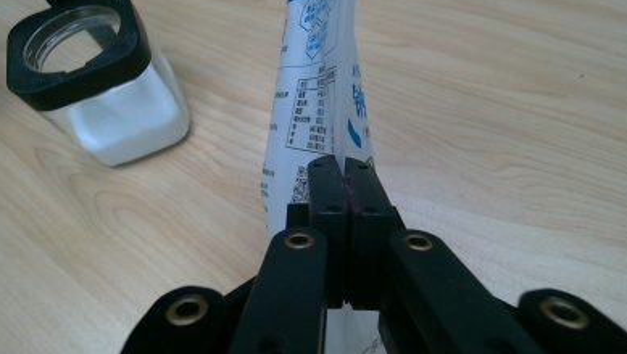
From the camera, how far is the crinkled white-and-blue printed pouch located at column 323, row 84 (centimetres)? -> 12.7 centimetres
Is the spot at pixel column 482, row 317 less than 7.1 centimetres out from the lens? Write 1 for yes and 0 for no. -> 1
Checking: how far is the crinkled white-and-blue printed pouch located at column 323, row 84 from the spot at pixel column 116, row 259 (centimetres)? -> 17.4 centimetres
Given the spot at pixel column 139, row 296 and the spot at pixel column 266, row 121, return the one farther from the camera. -> the spot at pixel column 266, row 121
Give me the depth of the spot at pixel column 116, row 259. Measure in centimetres. -> 21.3 centimetres
Could you check if the spot at pixel column 434, row 226 is closer to the camera than 9.1 centimetres? Write 1 for yes and 0 for no. -> 0
Next: the spot at pixel column 208, row 263 or the spot at pixel column 403, row 89, which is closer to the camera? -> the spot at pixel column 208, row 263
